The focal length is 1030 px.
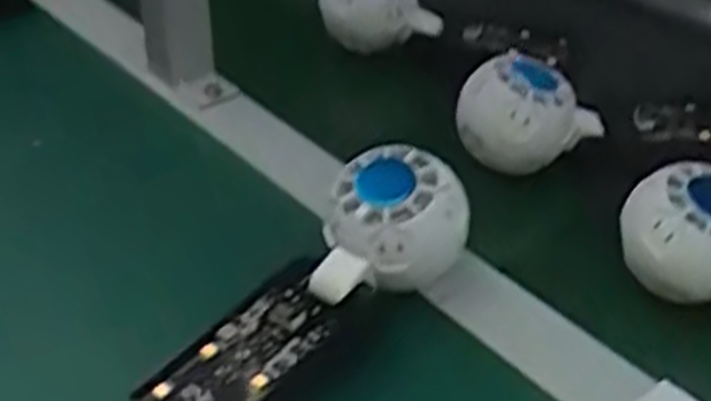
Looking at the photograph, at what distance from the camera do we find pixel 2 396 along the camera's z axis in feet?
2.254

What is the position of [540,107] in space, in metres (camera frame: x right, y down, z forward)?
(0.099, -0.050, 0.550)

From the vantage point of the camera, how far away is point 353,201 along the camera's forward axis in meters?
0.454

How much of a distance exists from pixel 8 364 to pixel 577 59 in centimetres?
47.9

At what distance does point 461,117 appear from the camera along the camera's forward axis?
0.571 m

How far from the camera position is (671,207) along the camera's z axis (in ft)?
1.524

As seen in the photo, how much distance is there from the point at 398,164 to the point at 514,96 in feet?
0.399

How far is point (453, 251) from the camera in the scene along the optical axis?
1.541ft

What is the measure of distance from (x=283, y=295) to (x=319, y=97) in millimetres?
485

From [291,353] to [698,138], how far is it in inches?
11.51

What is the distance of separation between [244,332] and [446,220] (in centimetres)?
10.1

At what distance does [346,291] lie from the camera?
0.452 m

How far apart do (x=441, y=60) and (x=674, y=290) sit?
0.864 ft

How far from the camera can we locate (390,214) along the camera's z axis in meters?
0.441

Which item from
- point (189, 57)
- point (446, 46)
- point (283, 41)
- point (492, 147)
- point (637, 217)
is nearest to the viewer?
point (637, 217)

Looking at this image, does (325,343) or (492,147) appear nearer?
(325,343)

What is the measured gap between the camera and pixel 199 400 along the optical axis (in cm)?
39.6

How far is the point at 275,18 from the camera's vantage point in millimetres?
737

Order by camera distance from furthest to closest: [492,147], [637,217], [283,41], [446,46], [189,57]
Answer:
[283,41] > [446,46] > [189,57] > [492,147] > [637,217]

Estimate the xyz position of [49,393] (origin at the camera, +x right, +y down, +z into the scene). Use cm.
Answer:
(-19.5, 12.3, 66.8)

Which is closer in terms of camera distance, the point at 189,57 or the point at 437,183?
the point at 437,183

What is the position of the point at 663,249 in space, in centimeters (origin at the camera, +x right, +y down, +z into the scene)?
(13.9, 2.2, 46.0)

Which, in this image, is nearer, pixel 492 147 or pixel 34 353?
pixel 492 147
